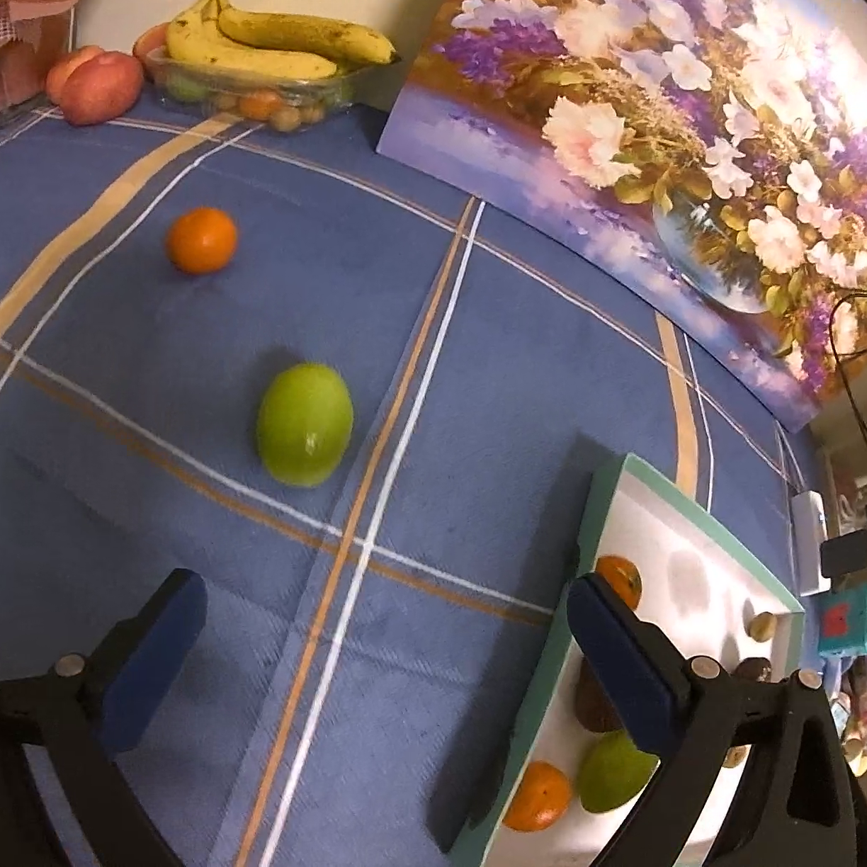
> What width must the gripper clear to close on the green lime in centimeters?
3.8cm
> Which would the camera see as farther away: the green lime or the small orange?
The small orange
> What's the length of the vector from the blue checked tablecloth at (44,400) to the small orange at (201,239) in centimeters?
11.1cm
